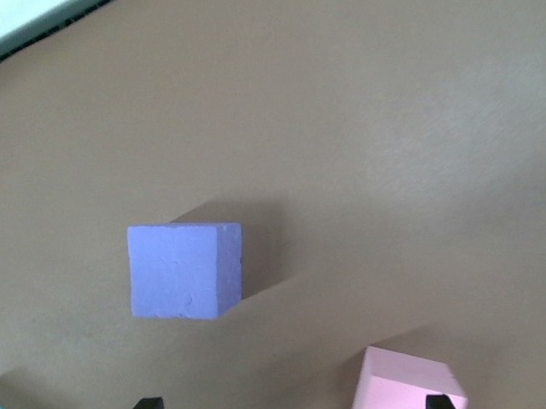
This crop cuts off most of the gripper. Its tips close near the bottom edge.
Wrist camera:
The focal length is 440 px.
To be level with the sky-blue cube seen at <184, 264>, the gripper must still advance 123 mm.
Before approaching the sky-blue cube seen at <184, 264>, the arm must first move 78 mm to the left and 31 mm up.
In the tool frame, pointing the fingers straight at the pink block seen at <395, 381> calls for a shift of 56 mm to the right and 41 mm down.
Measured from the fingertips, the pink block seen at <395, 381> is 129 mm away.
